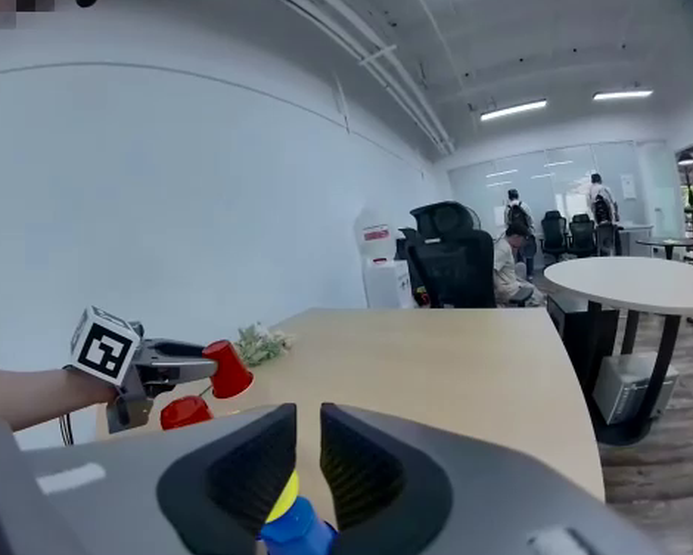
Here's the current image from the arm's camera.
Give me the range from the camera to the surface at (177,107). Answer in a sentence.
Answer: Seen from the camera, the surface at (177,107) lies at a depth of 0.73 metres.
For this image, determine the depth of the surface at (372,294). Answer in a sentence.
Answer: The estimated depth of the surface at (372,294) from the camera is 1.83 metres.
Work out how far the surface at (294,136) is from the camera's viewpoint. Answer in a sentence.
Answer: As far as I can tell, the surface at (294,136) is 1.35 metres from the camera.
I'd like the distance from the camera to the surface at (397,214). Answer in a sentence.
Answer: The picture puts the surface at (397,214) at a depth of 2.64 metres.
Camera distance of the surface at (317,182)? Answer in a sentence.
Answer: The surface at (317,182) lies at roughly 1.50 metres from the camera.
